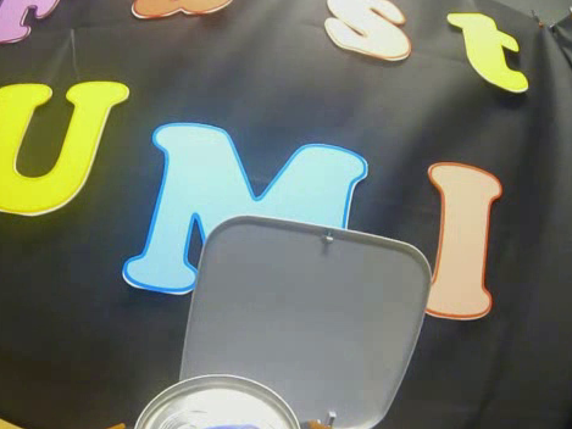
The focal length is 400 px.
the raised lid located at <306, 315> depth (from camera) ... 30.7 cm
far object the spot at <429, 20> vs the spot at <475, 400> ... the spot at <429, 20>
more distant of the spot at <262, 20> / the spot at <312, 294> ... the spot at <262, 20>
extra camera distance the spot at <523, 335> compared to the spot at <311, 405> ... 28.4 cm
